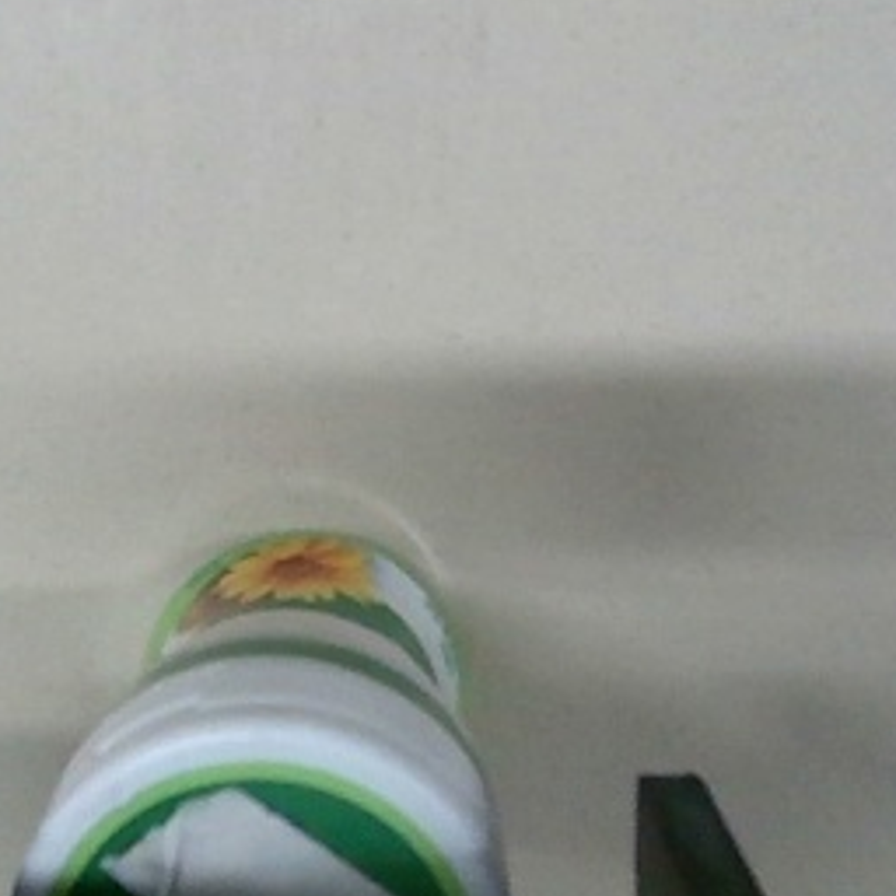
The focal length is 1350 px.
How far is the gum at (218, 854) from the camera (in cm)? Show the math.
True span: about 4.9 cm
Opposite edges: (26, 854), (502, 854)
Apparent span = 502 - 26 = 476 px
Distance from the camera = focal length * true span / apparent span = 1350 * 4.9 / 476 = 13.9 cm
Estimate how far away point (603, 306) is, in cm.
21.8
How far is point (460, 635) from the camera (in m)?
0.224
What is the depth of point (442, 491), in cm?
22.1
